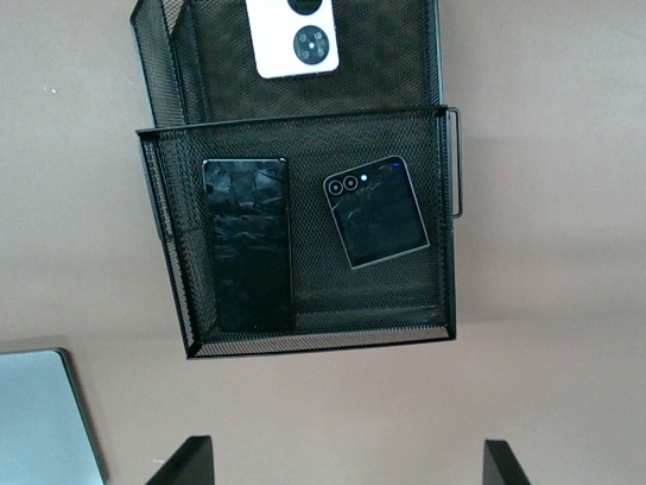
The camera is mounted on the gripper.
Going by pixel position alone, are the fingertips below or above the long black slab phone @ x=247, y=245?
below
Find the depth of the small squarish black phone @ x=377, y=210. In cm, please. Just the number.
41.5
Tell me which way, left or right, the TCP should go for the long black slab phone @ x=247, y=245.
left
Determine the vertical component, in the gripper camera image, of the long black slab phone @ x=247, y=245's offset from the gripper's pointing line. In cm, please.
up by 6.5
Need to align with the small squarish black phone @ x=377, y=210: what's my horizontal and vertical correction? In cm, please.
right by 0.8, then up by 9.5
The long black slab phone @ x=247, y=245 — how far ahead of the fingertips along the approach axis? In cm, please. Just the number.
25.2
